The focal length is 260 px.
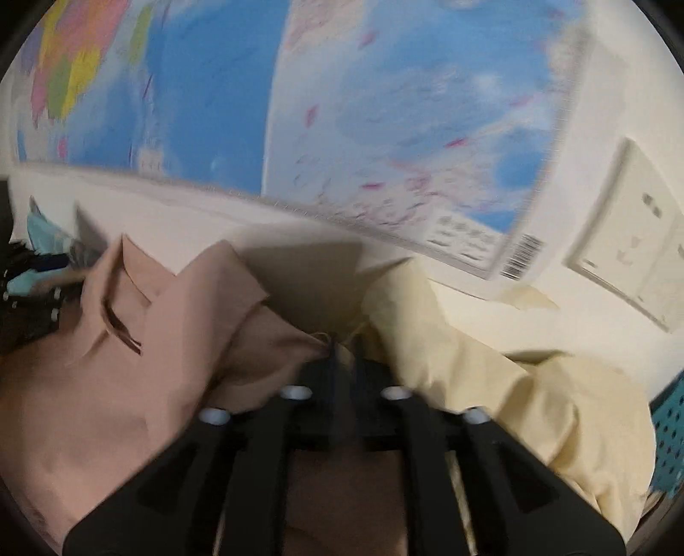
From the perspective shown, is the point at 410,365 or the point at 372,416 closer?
the point at 372,416

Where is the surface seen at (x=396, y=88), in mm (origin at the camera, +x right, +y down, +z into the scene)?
(25, -88, 97)

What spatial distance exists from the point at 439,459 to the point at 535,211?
5.17 inches

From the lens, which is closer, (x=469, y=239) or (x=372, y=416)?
(x=372, y=416)

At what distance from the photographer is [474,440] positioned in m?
0.060

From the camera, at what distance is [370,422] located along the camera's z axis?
0.247 ft

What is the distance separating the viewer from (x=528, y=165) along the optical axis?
100 millimetres

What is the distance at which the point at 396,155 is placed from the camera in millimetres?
119

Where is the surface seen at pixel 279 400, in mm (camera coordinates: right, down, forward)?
(-21, 41, 79)

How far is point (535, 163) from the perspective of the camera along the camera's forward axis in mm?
98

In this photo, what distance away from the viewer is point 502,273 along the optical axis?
141 millimetres

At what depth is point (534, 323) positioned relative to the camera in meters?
0.155

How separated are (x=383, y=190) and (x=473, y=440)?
0.120 metres

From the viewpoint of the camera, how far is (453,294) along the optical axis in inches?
6.17

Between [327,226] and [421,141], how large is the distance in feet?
0.236

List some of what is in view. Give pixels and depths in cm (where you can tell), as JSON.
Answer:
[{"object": "yellow garment", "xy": [492, 385]}, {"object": "wall map", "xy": [385, 107], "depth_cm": 10.5}]

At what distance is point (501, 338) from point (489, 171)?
0.391 feet
